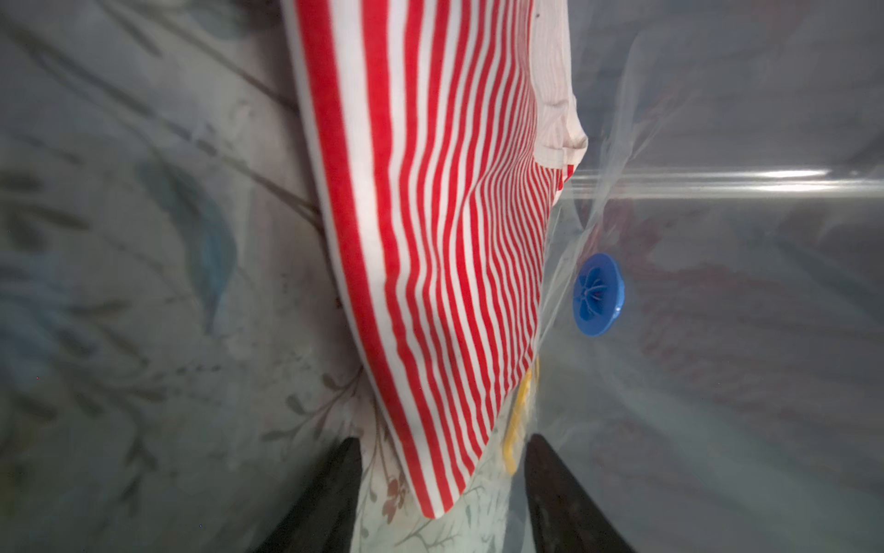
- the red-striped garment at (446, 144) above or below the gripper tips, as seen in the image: above
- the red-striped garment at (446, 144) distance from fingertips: 3 inches
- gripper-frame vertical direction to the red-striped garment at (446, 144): up
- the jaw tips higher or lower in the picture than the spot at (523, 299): lower
